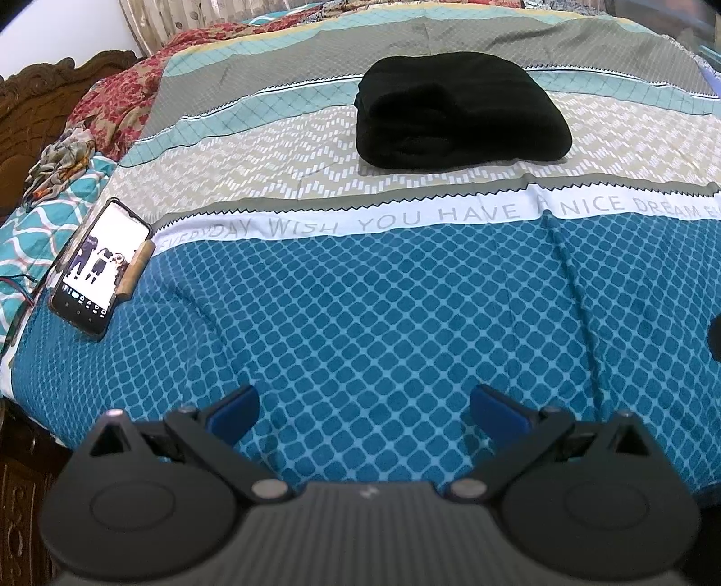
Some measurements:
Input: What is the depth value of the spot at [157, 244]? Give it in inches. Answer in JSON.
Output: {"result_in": 13.0}
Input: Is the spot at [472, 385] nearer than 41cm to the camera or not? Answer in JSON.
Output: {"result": true}
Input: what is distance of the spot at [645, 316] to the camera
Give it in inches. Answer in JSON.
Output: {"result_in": 6.2}
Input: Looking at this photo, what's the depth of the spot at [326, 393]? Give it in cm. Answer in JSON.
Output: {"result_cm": 18.0}
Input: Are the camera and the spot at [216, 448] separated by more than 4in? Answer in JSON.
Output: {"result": false}
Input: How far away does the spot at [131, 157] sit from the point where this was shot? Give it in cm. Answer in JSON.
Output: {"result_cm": 54.5}
